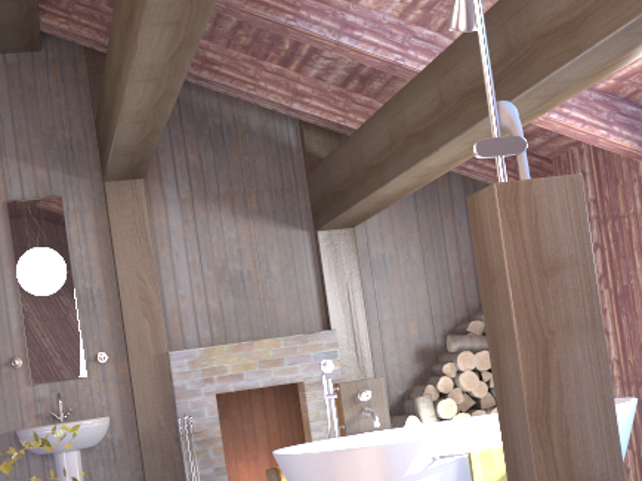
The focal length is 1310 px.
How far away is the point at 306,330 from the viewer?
896 centimetres

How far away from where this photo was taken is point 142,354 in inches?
340

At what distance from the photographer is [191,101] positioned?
29.5 ft

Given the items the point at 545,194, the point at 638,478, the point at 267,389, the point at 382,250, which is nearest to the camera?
the point at 545,194

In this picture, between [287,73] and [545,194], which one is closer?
[545,194]

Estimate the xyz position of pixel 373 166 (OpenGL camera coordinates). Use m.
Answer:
(0.29, 0.41, -7.32)

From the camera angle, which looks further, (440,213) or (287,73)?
(440,213)

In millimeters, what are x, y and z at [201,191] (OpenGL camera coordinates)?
(-798, 324, -8936)

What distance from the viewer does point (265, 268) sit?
29.4 feet

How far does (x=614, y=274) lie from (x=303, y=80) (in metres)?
2.31

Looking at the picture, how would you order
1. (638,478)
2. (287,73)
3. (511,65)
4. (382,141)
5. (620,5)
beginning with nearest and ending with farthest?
(620,5), (511,65), (382,141), (638,478), (287,73)

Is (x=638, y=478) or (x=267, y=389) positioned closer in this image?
(x=638, y=478)

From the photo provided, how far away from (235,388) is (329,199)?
1.38 metres

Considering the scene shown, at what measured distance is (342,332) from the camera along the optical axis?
351 inches

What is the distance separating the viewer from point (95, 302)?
28.5 ft

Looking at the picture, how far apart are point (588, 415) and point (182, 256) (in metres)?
5.59

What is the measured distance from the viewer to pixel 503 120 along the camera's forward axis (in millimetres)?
3932

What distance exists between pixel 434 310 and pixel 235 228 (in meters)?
1.49

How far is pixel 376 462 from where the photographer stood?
6.21 m

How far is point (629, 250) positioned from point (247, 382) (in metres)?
2.64

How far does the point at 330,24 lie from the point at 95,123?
8.04 feet

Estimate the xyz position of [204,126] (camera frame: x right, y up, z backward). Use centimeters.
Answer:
(-78, 76, -899)

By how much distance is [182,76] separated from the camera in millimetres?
6091
